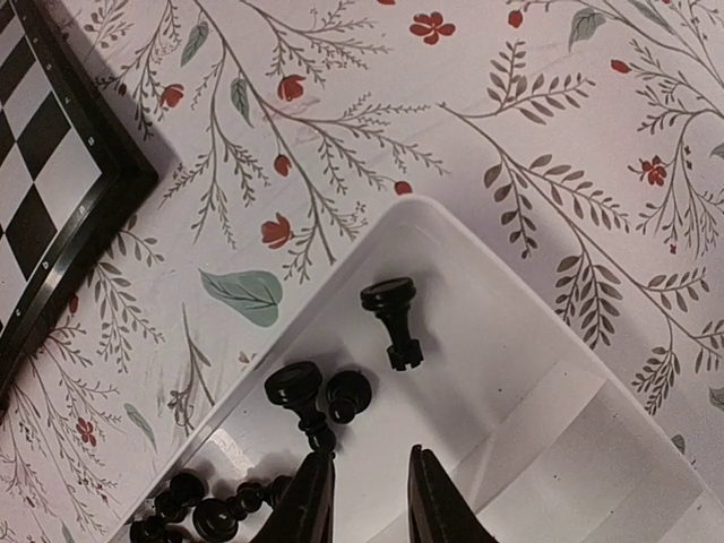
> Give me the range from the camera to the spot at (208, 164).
5.3 in
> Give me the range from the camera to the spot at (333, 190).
5.2 in
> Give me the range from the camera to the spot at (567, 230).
5.0 in
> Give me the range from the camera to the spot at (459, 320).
5.1 in
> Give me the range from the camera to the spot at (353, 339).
5.2 in
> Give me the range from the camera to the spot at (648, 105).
4.9 in
